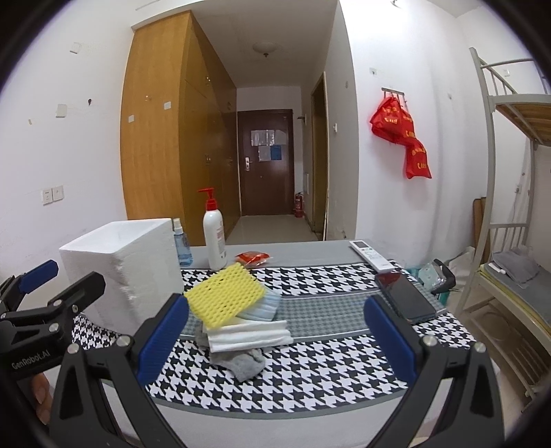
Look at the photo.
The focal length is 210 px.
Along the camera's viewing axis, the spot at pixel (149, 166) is 1.355 meters out.
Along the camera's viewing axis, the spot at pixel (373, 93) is 1.097 meters out.
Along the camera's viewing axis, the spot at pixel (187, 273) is 0.486 meters out.
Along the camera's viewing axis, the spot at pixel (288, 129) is 3.530 meters out.
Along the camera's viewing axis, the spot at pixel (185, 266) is 0.519 meters out.
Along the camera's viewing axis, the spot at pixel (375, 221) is 1.391 meters out.
